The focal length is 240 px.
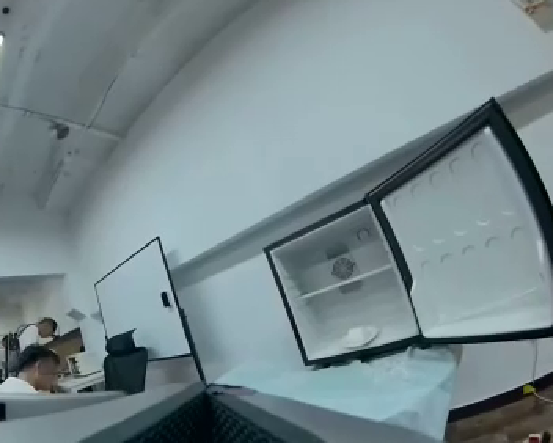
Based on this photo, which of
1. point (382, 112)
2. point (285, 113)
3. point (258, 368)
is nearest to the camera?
point (258, 368)

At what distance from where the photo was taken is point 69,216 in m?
2.523

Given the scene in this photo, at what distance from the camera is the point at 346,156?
1.266 meters

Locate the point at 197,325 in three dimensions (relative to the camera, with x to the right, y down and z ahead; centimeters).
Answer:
(-58.2, 79.9, 162.3)

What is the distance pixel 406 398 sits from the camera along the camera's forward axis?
0.428 metres

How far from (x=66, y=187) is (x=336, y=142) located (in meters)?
2.981

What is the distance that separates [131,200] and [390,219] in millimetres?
2067

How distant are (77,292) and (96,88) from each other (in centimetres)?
239.3

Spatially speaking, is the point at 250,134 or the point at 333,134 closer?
the point at 333,134

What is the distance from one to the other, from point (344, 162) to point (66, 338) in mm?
3902

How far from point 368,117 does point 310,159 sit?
0.371m

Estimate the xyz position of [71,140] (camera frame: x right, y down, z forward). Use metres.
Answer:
(-1.941, -0.925, 1.789)

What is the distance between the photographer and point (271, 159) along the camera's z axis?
1.424 meters

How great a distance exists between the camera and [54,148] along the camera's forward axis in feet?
5.934

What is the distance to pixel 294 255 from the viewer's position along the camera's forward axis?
0.980m

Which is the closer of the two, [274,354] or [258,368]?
[258,368]

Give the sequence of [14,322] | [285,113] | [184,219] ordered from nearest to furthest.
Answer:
[285,113] → [184,219] → [14,322]

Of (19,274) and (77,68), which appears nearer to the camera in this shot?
(77,68)

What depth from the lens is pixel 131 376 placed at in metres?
1.143

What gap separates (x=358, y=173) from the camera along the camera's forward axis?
4.192ft

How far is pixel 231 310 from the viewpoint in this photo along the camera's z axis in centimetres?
152.5

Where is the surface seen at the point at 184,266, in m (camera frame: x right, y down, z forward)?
(-0.673, 0.324, 1.645)

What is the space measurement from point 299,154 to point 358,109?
15.54 inches
